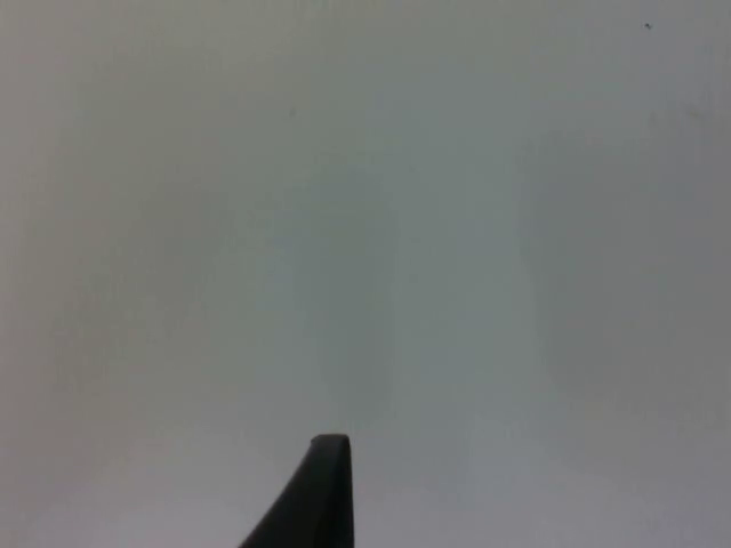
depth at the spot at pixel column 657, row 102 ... 401 millimeters
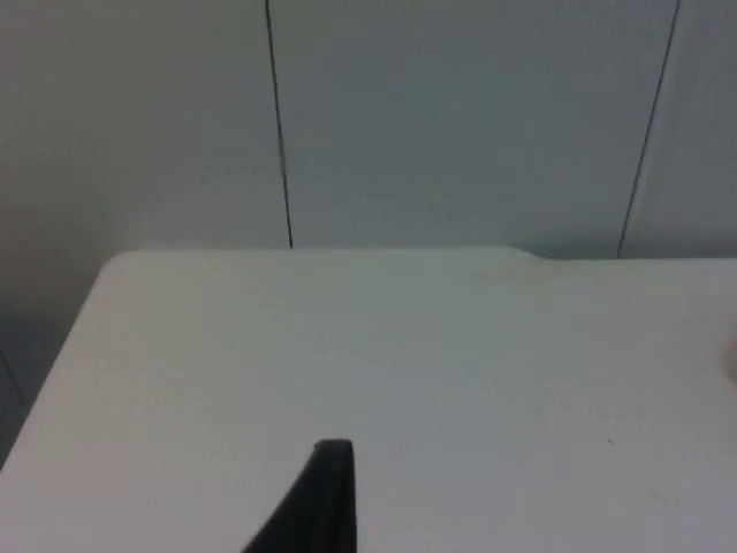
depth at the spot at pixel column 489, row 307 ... 751 millimeters
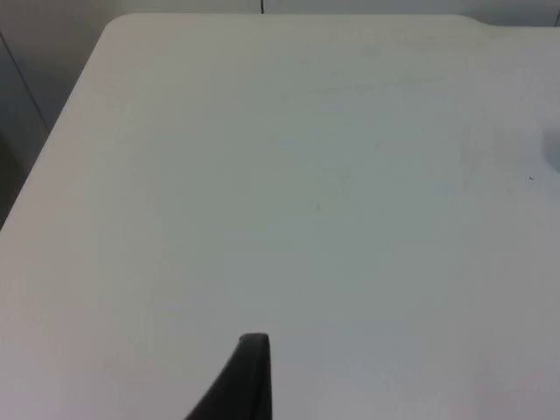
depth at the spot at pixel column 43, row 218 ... 502 millimeters
